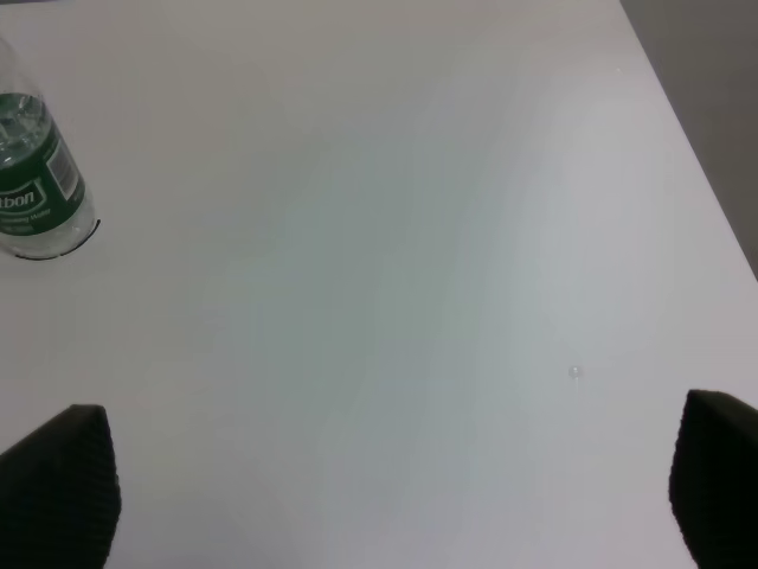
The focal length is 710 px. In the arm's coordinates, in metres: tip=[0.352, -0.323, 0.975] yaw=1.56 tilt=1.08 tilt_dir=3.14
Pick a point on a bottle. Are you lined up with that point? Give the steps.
Bottle: pixel (34, 191)
Going straight down, the gripper lands: below the picture
Offset right in the picture: about -0.191 m
Offset up in the picture: about 0.237 m
Picture right, in the arm's axes = (cos(yaw), sin(yaw)) = (cos(1.56), sin(1.56)) = (0.011, 1.000)
Picture up, in the arm's axes = (-sin(yaw), cos(yaw)) = (-1.000, 0.011)
Move = offset right * picture right + offset up * picture up = -0.191 * (0.011, 1.000) + 0.237 * (-1.000, 0.011) = (-0.239, -0.188) m
Target = tip + move = (0.352, -0.323) + (-0.239, -0.188) = (0.113, -0.511) m
Length of the move = sqrt((-0.239)^2 + (-0.188)^2) = 0.304 m
Lined up (within 0.02 m)? 0.304 >= 0.02, so no
